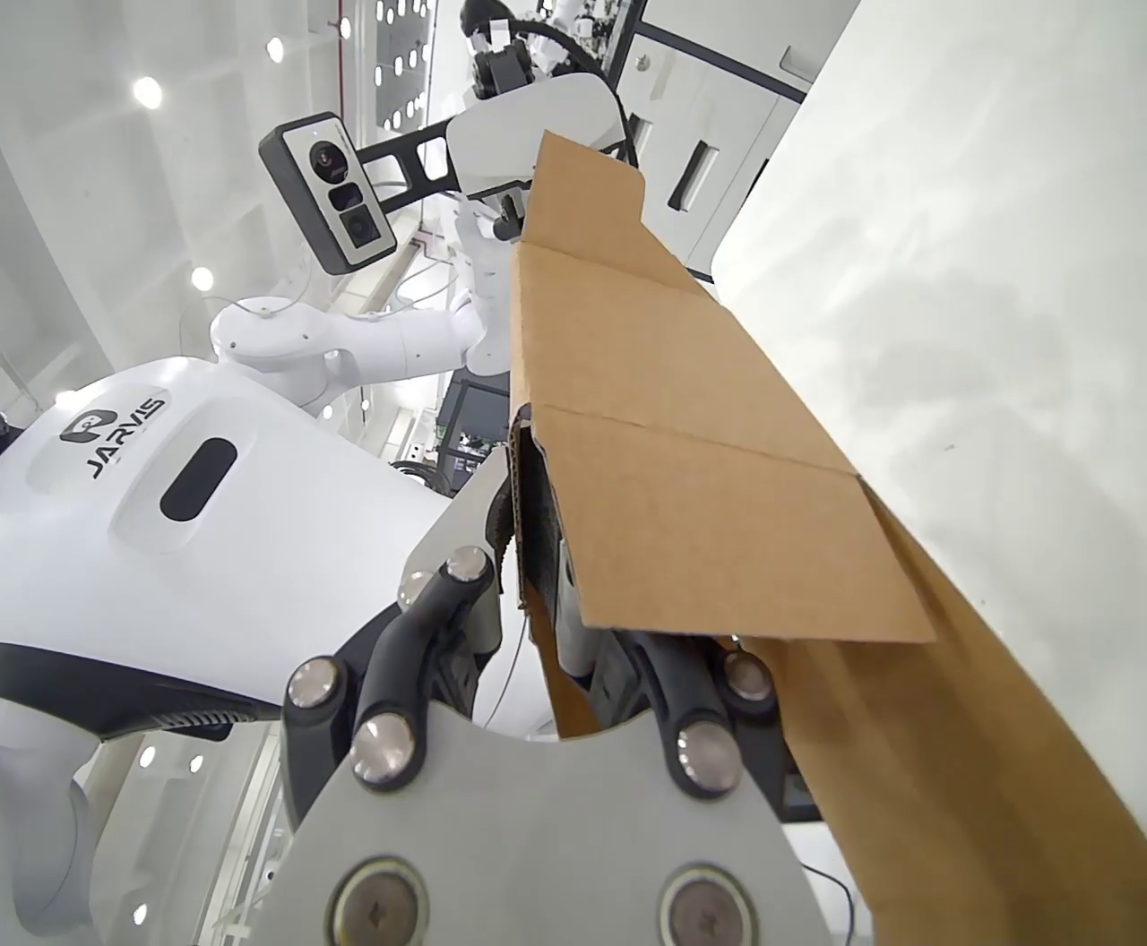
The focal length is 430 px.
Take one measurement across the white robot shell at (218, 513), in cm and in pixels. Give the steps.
True size ≈ 23.9 cm
Edge pixels: (197, 683), (237, 371)
Size in the image = √((237 - 197)² + (683 - 371)²) = 315 px
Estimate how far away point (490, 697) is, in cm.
35.6
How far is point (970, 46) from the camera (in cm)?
26.6
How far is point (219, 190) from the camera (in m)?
3.932
